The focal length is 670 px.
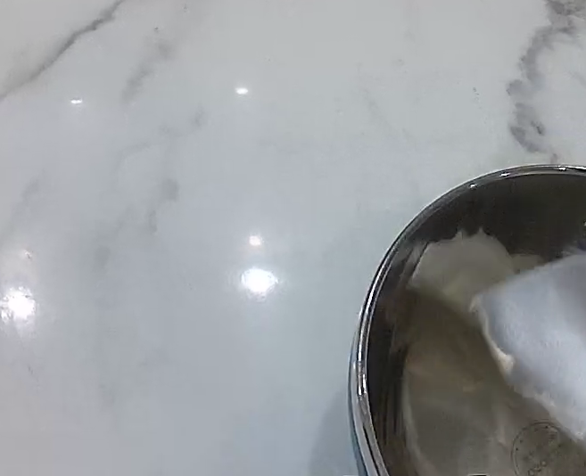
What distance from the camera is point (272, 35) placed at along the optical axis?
319mm

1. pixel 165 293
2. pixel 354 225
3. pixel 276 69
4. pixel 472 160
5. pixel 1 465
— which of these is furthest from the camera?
pixel 276 69

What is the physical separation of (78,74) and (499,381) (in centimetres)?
23.0

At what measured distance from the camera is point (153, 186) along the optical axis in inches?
9.93

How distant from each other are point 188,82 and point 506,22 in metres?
0.180

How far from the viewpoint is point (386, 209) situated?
252 mm

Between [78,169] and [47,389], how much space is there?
3.71 inches

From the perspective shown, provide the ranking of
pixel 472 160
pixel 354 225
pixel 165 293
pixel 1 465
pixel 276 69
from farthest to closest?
pixel 276 69 → pixel 472 160 → pixel 354 225 → pixel 165 293 → pixel 1 465

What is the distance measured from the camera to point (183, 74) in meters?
0.296

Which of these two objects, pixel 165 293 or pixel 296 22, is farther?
pixel 296 22

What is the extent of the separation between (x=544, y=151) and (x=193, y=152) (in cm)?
15.1

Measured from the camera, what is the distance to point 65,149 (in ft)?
0.865

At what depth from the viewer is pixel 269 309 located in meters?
0.221

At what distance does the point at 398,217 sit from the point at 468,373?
88 millimetres

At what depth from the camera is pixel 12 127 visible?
27.1 centimetres

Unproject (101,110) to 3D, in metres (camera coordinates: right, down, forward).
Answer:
(-0.084, -0.057, 0.279)

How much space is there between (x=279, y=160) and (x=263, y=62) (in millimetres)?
65

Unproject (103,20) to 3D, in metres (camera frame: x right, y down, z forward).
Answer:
(-0.100, -0.112, 0.322)

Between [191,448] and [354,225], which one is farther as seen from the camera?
[354,225]

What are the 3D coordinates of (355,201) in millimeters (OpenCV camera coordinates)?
(23, -14, 254)

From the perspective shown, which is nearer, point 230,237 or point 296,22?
point 230,237

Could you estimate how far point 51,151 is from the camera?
26.3cm

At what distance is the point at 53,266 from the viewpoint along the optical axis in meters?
0.227
